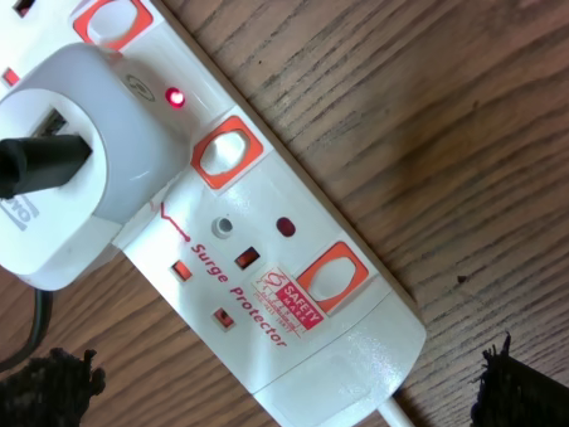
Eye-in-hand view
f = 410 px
From the wrist cam's point of view, where is the strip seen at (176, 97) relative to the gripper's aim, horizontally and vertically? Reply in plain English.
Answer: The alignment correction needed for the strip seen at (176, 97) in the gripper frame is 36 millimetres to the left and 54 millimetres up.
Please say if the white adapter seen at (130, 124) is on the left or right of the tool. Reply in plain English.
Answer: Compared with the jaws, the white adapter seen at (130, 124) is off to the left.
wrist camera vertical offset from the gripper's centerline to the white adapter seen at (130, 124)
Reply in plain English.
Answer: The vertical component of the white adapter seen at (130, 124)'s offset from the gripper axis, in the wrist image, is 52 millimetres up.
